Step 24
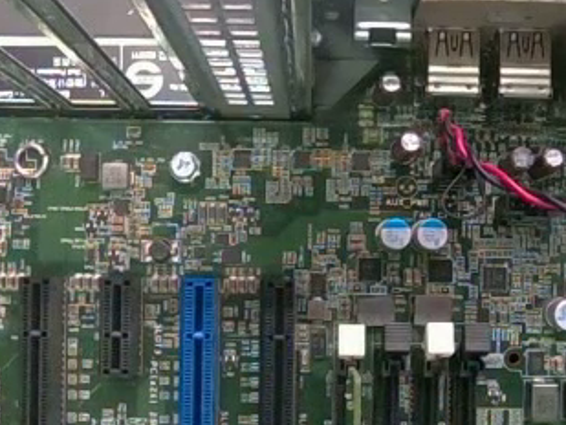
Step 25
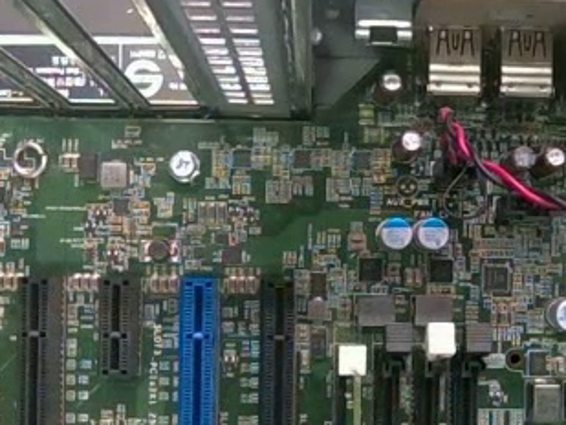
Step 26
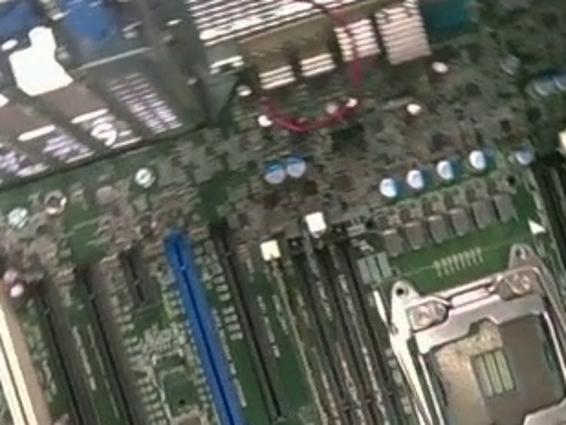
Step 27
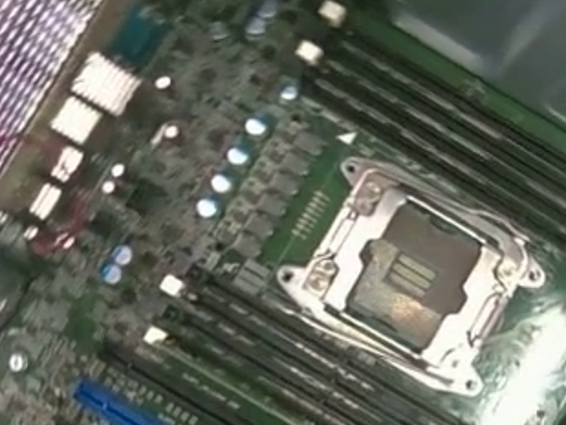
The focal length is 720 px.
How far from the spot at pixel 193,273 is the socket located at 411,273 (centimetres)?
about 9.5 cm
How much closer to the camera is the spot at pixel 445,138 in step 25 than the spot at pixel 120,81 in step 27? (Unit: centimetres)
11.0 cm
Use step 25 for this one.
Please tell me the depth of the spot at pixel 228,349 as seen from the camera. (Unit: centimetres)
about 19.1 cm
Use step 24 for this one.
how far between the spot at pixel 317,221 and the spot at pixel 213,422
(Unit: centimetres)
about 6.0 cm
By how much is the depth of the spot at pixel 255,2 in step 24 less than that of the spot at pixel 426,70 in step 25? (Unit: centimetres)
6.7 cm
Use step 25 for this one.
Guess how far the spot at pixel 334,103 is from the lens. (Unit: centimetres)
about 19.6 cm
